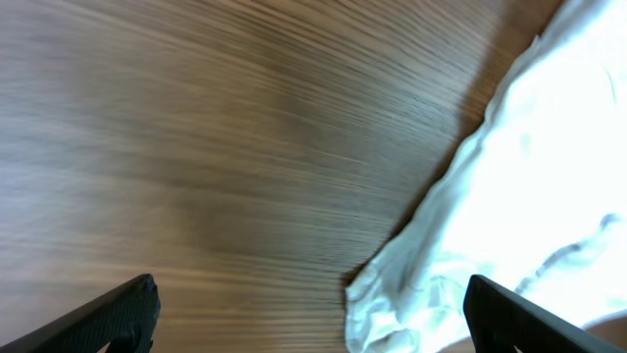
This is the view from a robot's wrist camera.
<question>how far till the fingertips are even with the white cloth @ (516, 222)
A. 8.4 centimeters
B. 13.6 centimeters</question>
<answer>B.</answer>
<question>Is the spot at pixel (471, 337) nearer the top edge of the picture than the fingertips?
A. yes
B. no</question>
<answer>B.</answer>
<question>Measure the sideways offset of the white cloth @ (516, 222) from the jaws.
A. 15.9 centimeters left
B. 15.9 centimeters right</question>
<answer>B.</answer>
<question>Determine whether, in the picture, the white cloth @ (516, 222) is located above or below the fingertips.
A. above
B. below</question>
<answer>A.</answer>
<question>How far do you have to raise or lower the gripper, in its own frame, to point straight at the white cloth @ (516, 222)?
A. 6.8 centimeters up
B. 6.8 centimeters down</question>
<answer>B.</answer>
